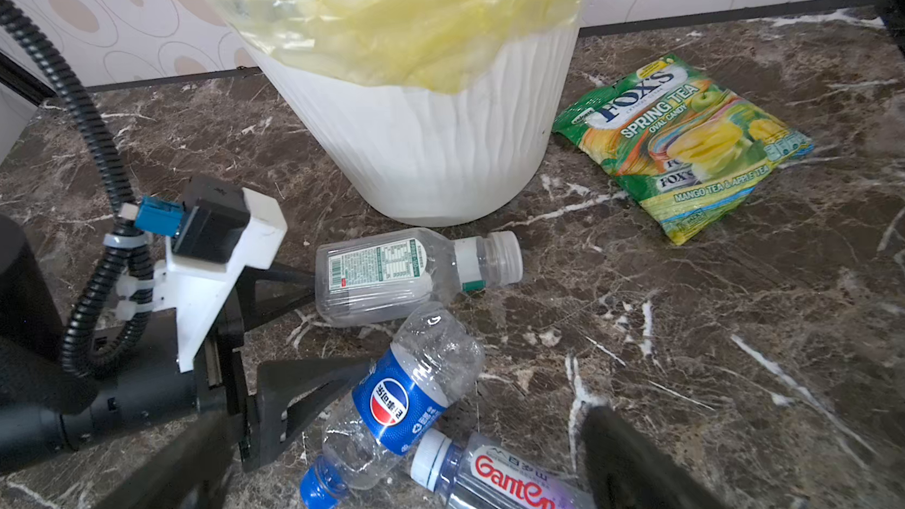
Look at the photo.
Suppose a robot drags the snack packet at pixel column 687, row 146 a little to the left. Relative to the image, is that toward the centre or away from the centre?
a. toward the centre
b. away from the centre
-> a. toward the centre
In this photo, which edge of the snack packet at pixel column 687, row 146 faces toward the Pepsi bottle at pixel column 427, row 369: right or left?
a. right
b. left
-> b. left
